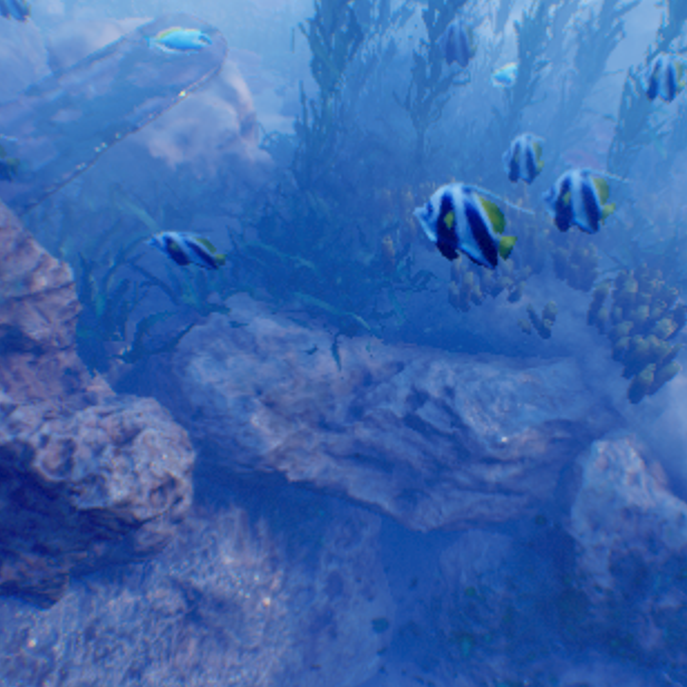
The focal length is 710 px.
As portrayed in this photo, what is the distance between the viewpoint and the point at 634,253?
1004 centimetres

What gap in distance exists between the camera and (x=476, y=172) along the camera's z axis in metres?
11.1

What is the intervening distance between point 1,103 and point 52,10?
6.90 m

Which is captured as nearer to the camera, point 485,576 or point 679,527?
point 679,527

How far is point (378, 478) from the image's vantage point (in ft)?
27.2

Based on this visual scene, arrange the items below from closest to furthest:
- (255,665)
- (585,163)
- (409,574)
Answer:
(255,665)
(409,574)
(585,163)

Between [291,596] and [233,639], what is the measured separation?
81 cm

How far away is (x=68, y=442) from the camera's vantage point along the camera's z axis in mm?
5602

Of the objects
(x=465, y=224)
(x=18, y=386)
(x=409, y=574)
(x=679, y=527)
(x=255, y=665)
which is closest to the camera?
(x=465, y=224)

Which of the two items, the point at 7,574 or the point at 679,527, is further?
the point at 679,527

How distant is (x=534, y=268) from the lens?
963 centimetres

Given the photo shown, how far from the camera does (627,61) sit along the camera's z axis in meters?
17.8

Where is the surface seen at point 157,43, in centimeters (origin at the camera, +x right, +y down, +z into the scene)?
(-191, -317, 775)

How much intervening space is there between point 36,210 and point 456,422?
262 inches

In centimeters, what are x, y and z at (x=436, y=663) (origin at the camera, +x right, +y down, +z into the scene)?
(135, 449, 1002)

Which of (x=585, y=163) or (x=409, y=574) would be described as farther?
(x=585, y=163)

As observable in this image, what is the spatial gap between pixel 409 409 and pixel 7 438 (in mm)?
4129

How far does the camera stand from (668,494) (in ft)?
25.3

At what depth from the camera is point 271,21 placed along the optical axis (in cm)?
1950

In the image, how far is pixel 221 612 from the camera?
7.91 m

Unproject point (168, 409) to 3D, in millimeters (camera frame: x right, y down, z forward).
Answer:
(-1776, 682, 7758)

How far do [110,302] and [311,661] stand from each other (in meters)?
4.89

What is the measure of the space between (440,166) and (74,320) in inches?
275
